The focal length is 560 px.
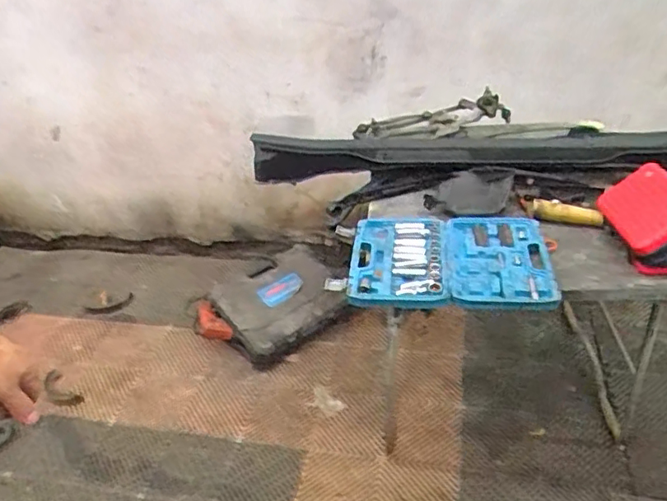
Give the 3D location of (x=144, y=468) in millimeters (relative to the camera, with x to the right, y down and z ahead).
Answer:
(-523, 603, 1562)

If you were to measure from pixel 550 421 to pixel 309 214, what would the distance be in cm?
115.1

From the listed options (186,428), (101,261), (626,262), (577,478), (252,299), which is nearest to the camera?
(626,262)

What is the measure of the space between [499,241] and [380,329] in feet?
2.522

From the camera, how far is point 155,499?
4.858 feet

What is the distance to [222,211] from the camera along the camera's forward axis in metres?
2.440

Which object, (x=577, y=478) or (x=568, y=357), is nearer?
(x=577, y=478)

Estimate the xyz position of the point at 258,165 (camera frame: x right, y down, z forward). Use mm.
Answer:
(-220, -249, 1647)

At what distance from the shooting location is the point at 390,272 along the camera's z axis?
112.6 centimetres

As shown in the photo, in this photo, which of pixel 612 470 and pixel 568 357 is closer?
pixel 612 470

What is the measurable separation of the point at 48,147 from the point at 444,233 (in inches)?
75.41

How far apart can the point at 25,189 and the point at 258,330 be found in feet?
4.863

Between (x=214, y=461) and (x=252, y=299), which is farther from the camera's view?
(x=252, y=299)

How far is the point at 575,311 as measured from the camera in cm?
188.5

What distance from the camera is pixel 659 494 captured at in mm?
1411

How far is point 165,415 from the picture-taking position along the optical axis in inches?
66.19

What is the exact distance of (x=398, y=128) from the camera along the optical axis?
5.384 ft

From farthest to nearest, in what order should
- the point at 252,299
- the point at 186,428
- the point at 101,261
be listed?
the point at 101,261, the point at 252,299, the point at 186,428

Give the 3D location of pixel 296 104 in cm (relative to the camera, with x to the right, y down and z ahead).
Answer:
(-12.9, -50.5, 194.9)

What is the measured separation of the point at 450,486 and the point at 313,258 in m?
0.897

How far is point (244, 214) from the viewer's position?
2397mm

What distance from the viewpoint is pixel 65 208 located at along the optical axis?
8.403 ft

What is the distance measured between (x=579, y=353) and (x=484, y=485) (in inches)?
23.42
